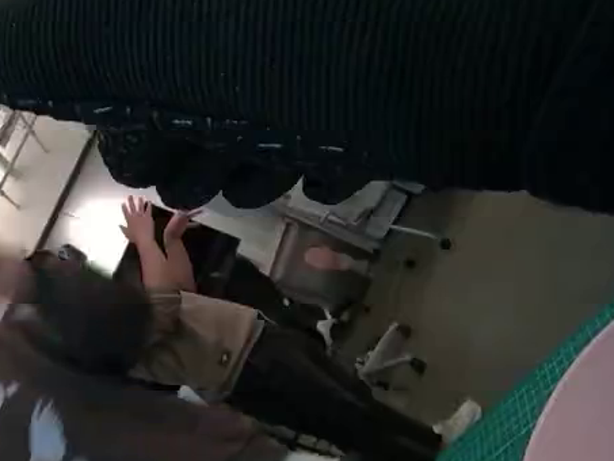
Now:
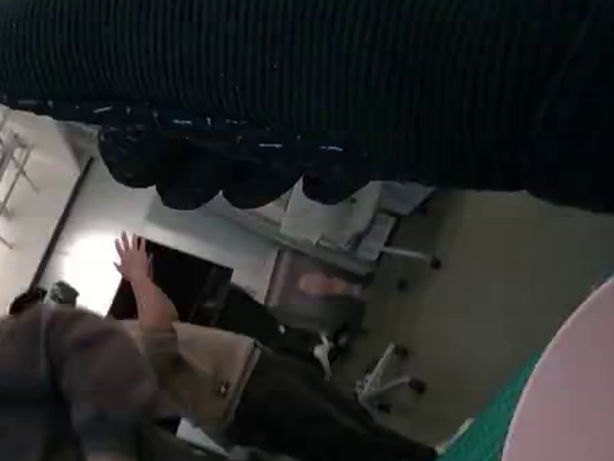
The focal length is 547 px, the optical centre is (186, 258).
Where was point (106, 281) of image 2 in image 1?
[112, 246]
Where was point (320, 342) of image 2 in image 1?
[323, 317]
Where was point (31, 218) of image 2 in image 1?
[39, 180]
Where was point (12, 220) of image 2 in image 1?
[20, 180]
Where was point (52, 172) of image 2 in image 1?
[61, 133]
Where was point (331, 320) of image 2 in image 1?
[335, 296]
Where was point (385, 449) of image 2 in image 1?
[383, 426]
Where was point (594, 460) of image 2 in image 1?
out of view
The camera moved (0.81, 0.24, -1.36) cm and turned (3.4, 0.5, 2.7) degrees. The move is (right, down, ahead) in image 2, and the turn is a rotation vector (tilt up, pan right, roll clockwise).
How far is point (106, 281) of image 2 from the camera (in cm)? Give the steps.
Same point in image 1: (112, 246)
Lens distortion: small
With the camera's turn undone = (112, 246) rotated by (-3.4, -0.5, -2.7) degrees = (107, 282)
Disparity in x = 107 − 106 = 1 px, too small to triangulate
Depth ≈ 448.5 cm
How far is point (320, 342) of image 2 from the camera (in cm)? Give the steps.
Same point in image 1: (323, 317)
Lens distortion: small
With the camera's turn undone = (323, 317) rotated by (-3.4, -0.5, -2.7) degrees = (322, 343)
Disparity in x = 322 − 320 = 2 px, too small to triangulate
Depth ≈ 263.3 cm
